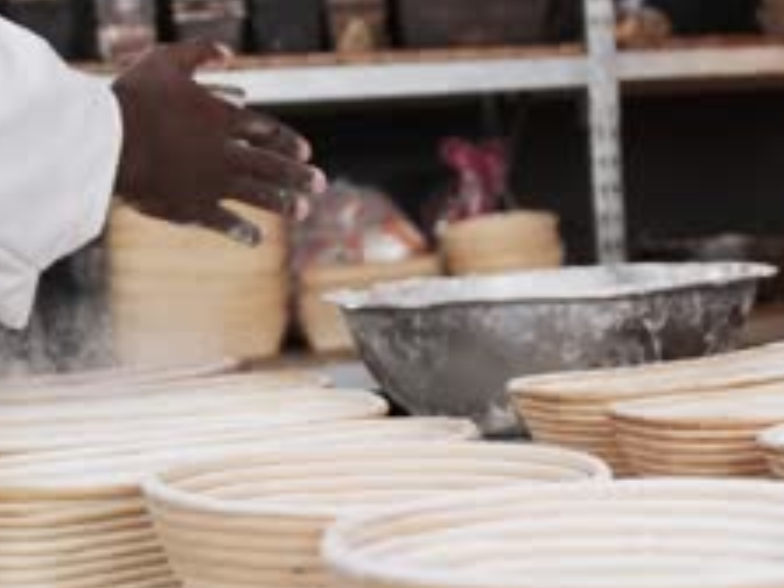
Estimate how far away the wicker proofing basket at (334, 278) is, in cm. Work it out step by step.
Edge pixels: (293, 291), (441, 273)
Physical size ≈ 26.0 cm
Size in pixels = √((441 − 293)² + (291 − 273)²) = 149 px
Focal length ≈ 1790 px
Distance from the camera = focal length × physical size / size in pixels = 1790 × 26.0 / 149 = 312.3 cm
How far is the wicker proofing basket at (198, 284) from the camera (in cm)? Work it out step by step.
Edge pixels: (109, 285), (291, 285)
Physical size ≈ 30.3 cm
Size in pixels = 291 − 109 = 182 px
Distance from the camera = focal length × physical size / size in pixels = 1790 × 30.3 / 182 = 298.0 cm
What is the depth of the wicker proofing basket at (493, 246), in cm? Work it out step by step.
Edge pixels: (439, 248), (562, 236)
Physical size ≈ 21.7 cm
Size in pixels = √((562 − 439)² + (248 − 236)²) = 124 px
Distance from the camera = focal length × physical size / size in pixels = 1790 × 21.7 / 124 = 313.2 cm
